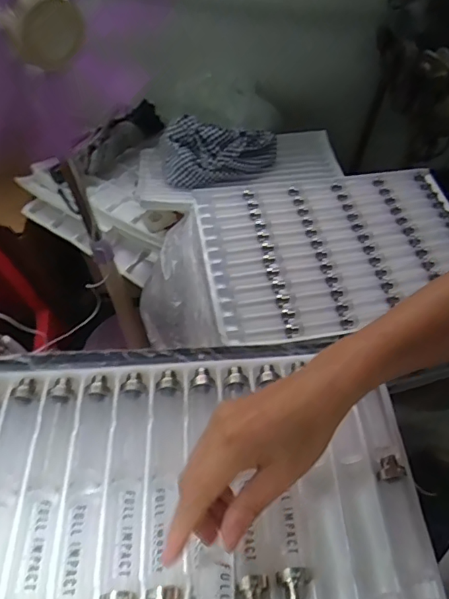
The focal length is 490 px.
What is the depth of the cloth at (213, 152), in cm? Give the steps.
Opposite edges: (167, 150), (277, 150)
True size ≈ 23.8 cm
Apparent size = 277 - 167 = 110 px
Distance from the camera = focal length × true size / apparent size = 490 × 23.8 / 110 = 106.0 cm
